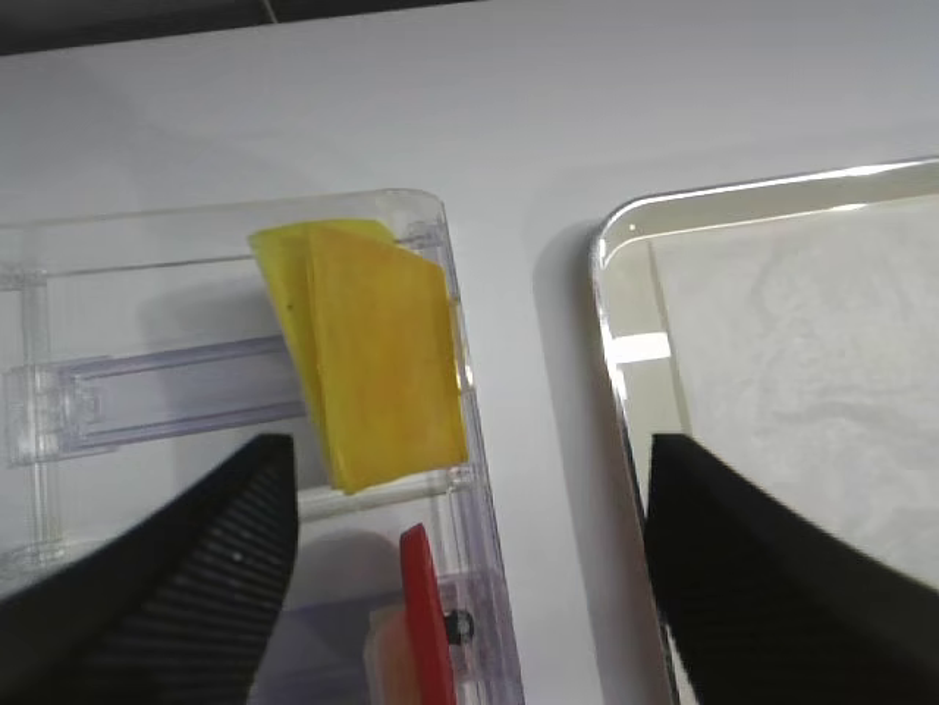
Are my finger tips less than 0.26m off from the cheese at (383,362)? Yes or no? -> Yes
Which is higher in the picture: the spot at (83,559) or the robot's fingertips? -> The robot's fingertips
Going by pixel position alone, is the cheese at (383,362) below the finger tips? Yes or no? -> No
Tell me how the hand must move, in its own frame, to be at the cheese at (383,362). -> 0.029m to the left, then 0.032m down, then 0.118m forward
